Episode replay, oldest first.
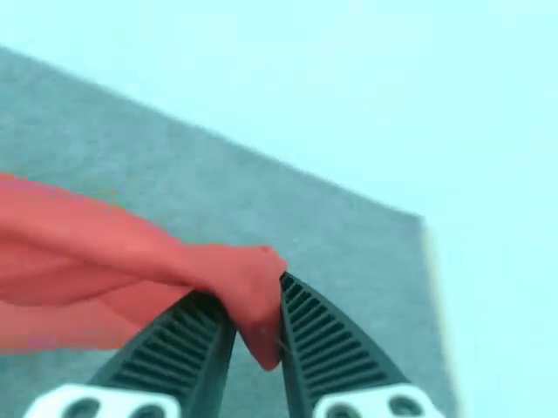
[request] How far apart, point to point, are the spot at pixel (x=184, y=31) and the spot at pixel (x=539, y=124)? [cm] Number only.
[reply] 52
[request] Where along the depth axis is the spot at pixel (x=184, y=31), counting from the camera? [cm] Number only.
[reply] 45
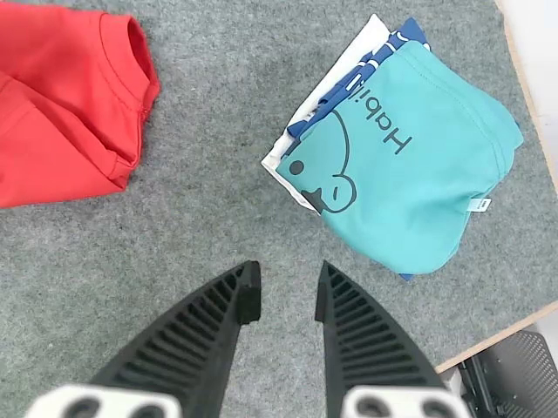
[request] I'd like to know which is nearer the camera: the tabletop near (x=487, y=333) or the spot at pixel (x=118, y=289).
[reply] spot at pixel (x=118, y=289)
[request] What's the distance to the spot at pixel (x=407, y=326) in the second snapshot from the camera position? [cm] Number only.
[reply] 35
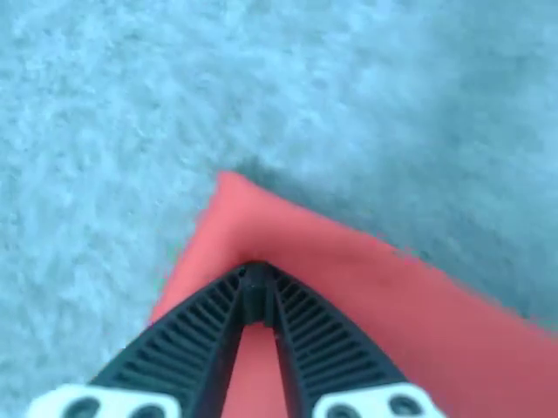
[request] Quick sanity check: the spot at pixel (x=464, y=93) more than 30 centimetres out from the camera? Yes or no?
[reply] No.
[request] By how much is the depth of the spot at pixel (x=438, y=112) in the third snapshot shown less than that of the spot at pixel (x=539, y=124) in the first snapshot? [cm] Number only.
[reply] 45
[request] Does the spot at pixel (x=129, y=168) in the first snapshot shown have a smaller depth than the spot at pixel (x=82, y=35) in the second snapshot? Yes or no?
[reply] No.
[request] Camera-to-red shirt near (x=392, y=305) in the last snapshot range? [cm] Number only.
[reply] 13
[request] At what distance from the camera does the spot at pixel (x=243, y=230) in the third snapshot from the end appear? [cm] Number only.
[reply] 50
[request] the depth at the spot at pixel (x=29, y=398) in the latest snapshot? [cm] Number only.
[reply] 13
